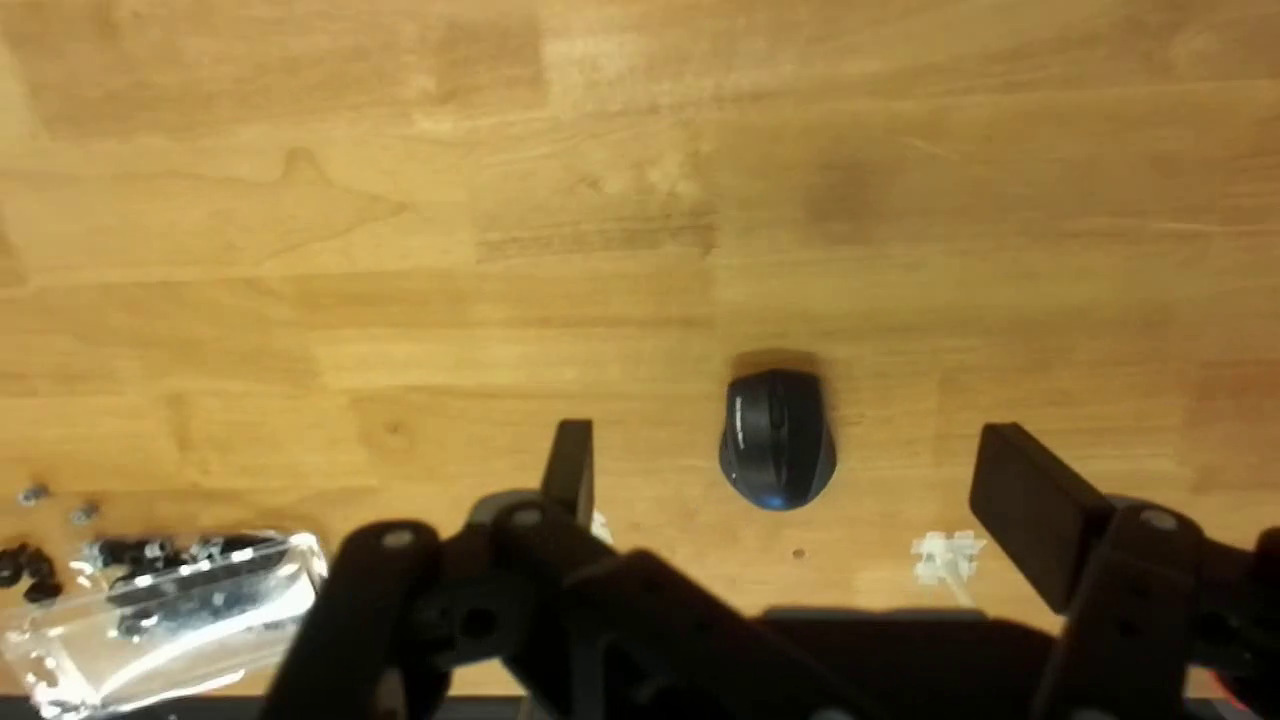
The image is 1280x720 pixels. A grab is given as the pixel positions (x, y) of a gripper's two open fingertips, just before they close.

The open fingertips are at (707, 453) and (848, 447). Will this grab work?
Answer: Yes

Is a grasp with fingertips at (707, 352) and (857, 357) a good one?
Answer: No

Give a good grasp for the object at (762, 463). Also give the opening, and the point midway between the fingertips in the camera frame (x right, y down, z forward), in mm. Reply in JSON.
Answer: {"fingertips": [[700, 446], [844, 420]], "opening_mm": 88, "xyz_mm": [79, 43, 447]}

